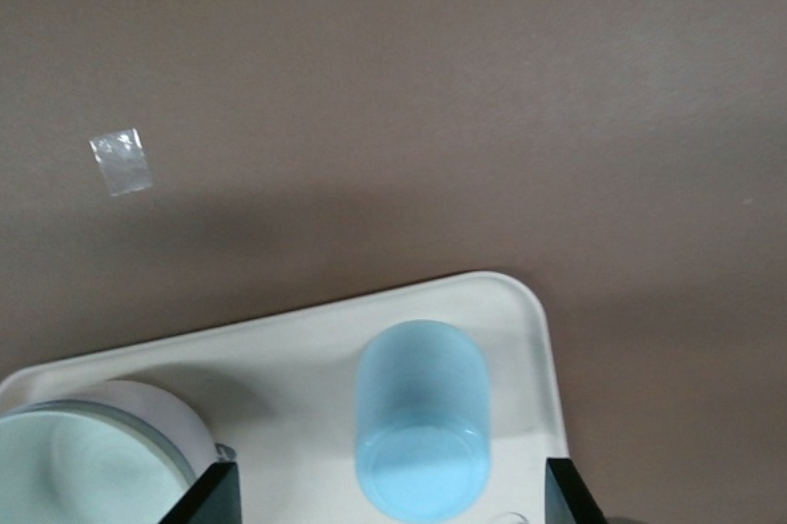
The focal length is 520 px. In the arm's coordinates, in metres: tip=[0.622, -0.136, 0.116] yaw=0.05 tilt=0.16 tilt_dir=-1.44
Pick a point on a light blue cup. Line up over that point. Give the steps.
Light blue cup: pixel (425, 420)
Going straight down, the gripper lands at: (400, 395)
Offset right in the image ≈ 0.010 m
Offset up in the image ≈ -0.003 m
Image right, in the arm's axes = (cos(yaw), sin(yaw)) = (cos(0.05), sin(0.05)) = (0.999, 0.050)
Image up, in the arm's axes = (-sin(yaw), cos(yaw)) = (-0.050, 0.999)
Move = offset right × image right + offset up × image up = 0.010 × (0.999, 0.050) + (-0.003) × (-0.050, 0.999) = (0.010, -0.002) m
Target = tip + move = (0.622, -0.136) + (0.010, -0.002) = (0.632, -0.138) m
Distance to move = √(0.010² + (-0.002)²) = 0.010 m
Lined up before the move (within 0.02 m)? 0.010 < 0.02, so yes
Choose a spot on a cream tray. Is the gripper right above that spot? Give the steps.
Cream tray: pixel (278, 350)
Going straight down, the gripper lands at: (400, 395)
Offset right in the image ≈ -0.071 m
Offset up in the image ≈ -0.008 m, after correcting for the viewing angle (in raw pixels, the point is above the landing spot)
Image right, in the arm's axes = (cos(yaw), sin(yaw)) = (cos(0.05), sin(0.05)) = (0.999, 0.050)
Image up, in the arm's axes = (-sin(yaw), cos(yaw)) = (-0.050, 0.999)
Move = offset right × image right + offset up × image up = -0.071 × (0.999, 0.050) + (-0.008) × (-0.050, 0.999) = (-0.071, -0.012) m
Target = tip + move = (0.622, -0.136) + (-0.071, -0.012) = (0.551, -0.148) m
Distance to move = √((-0.071)² + (-0.012)²) = 0.072 m
Lined up (within 0.02 m)? 0.072 ≥ 0.02, so no
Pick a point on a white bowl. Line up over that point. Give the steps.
White bowl: pixel (92, 470)
Going straight down, the gripper lands at: (400, 395)
Offset right in the image ≈ -0.173 m
Offset up in the image ≈ -0.068 m
Image right, in the arm's axes = (cos(yaw), sin(yaw)) = (cos(0.05), sin(0.05)) = (0.999, 0.050)
Image up, in the arm's axes = (-sin(yaw), cos(yaw)) = (-0.050, 0.999)
Move = offset right × image right + offset up × image up = -0.173 × (0.999, 0.050) + (-0.068) × (-0.050, 0.999) = (-0.169, -0.077) m
Target = tip + move = (0.622, -0.136) + (-0.169, -0.077) = (0.453, -0.213) m
Distance to move = √((-0.169)² + (-0.077)²) = 0.186 m
Lined up before the move (within 0.02 m)? 0.186 ≥ 0.02, so no
